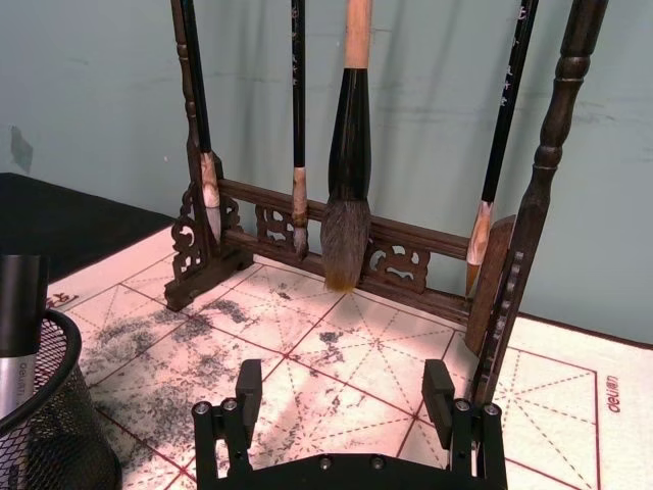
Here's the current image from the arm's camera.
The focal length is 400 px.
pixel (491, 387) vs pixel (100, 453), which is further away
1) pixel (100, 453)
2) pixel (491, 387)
2
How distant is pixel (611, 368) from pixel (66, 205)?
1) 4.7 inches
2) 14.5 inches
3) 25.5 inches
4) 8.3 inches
3
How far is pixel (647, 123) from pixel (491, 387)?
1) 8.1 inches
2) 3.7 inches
1
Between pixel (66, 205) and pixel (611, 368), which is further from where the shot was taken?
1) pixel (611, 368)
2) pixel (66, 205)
2
